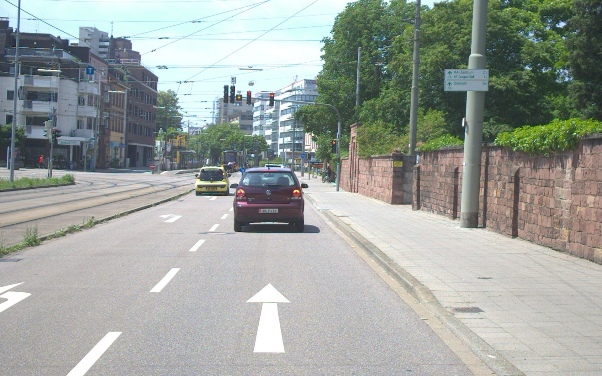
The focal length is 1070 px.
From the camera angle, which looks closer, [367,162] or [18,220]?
[18,220]

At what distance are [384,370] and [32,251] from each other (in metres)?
11.4

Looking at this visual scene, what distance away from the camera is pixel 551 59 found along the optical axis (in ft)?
241

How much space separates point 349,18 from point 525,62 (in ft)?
57.2

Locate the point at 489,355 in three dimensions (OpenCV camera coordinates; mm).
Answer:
(1522, 1359, 8584)

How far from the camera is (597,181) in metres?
16.7

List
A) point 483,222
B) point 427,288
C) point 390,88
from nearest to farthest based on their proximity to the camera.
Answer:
point 427,288 → point 483,222 → point 390,88

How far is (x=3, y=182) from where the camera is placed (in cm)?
4364

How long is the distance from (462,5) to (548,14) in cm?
632

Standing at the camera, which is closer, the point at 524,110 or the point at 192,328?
the point at 192,328

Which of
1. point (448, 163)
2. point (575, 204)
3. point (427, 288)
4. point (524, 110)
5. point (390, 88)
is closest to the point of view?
point (427, 288)

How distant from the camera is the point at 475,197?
24.7m

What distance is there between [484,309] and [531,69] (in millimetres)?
52923

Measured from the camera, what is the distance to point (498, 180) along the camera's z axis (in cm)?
2449

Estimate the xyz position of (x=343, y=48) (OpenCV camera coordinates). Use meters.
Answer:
(3.18, -9.69, 76.97)

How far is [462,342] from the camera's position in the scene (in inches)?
364

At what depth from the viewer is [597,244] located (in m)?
16.6

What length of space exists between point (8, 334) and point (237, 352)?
227 cm

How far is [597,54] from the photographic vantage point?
34.8 meters

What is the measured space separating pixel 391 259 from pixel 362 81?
62847mm

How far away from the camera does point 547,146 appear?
1954 centimetres

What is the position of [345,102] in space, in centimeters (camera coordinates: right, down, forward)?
(329, -574, 7573)

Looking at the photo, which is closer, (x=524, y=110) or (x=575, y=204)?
(x=575, y=204)
